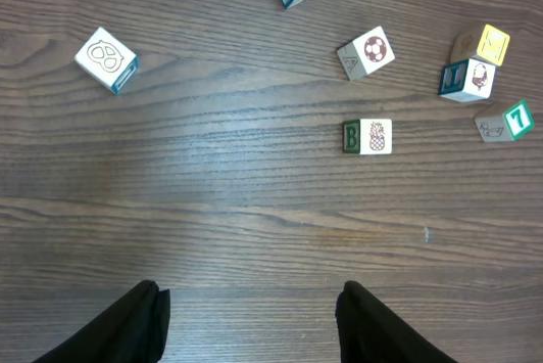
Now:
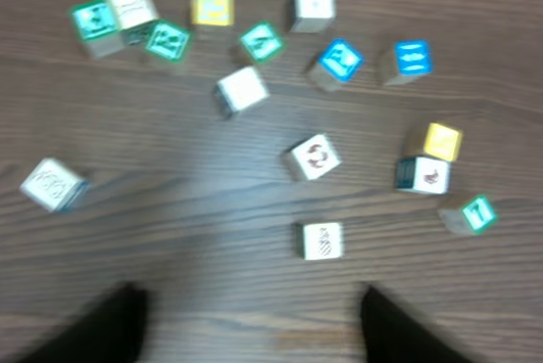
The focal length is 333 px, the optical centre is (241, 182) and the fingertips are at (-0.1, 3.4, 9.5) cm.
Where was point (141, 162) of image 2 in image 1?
[192, 47]
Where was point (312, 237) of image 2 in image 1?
[367, 132]
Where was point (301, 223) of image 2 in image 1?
[353, 120]
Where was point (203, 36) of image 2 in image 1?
out of view
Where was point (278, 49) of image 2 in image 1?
out of view
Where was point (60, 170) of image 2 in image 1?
[116, 41]
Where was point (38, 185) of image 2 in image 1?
[92, 56]
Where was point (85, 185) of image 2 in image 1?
[136, 66]
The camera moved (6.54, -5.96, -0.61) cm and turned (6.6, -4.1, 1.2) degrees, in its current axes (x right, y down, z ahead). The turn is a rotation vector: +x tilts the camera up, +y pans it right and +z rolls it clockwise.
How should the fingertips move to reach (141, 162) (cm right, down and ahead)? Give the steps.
In image 1: (192, 47)
Lens distortion: small
Corrected for the turn = (192, 47) rotated by (-6.6, 4.1, -1.2) degrees = (215, 91)
Shift in x = 215 - 141 = 74 px
Pixels from centre = 215 - 241 = -26 px
Depth = (focal length * move right - pixels from centre * move ahead) / shift = (333 * 6.54 - (-26) * (-0.61)) / 74 = (2177.82 - 15.86) / 74 = 2161.96 / 74 = 29.2 cm
Right of the camera = (x - centre x) * depth / focal length = (141 - 241) * 29.2 / 333 = -8.8 cm
Down from the camera = (y - centre y) * depth / focal length = (162 - 182) * 29.2 / 333 = -1.8 cm
Offset = (right, down, depth) - fingertips = (-8.8, -1.8, 29.2) - (-0.1, 3.4, 9.5) = (-8.7, -5.2, 19.7) cm
Between the fingers? no
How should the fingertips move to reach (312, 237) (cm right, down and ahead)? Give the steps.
In image 1: (367, 132)
Lens distortion: small
Corrected for the turn = (367, 132) rotated by (-6.6, 4.1, -1.2) degrees = (393, 167)
Shift in x = 393 - 312 = 81 px
Pixels from centre = 393 - 241 = 152 px
Depth = (focal length * move right - pixels from centre * move ahead) / shift = (333 * 6.54 - 152 * (-0.61)) / 81 = (2177.82 - (-92.72)) / 81 = 2270.54 / 81 = 28.0 cm
Right of the camera = (x - centre x) * depth / focal length = (312 - 241) * 28.0 / 333 = 6.0 cm
Down from the camera = (y - centre y) * depth / focal length = (237 - 182) * 28.0 / 333 = 4.6 cm
Offset = (right, down, depth) - fingertips = (6.0, 4.6, 28.0) - (-0.1, 3.4, 9.5) = (6.1, 1.2, 18.5) cm
Between the fingers? no
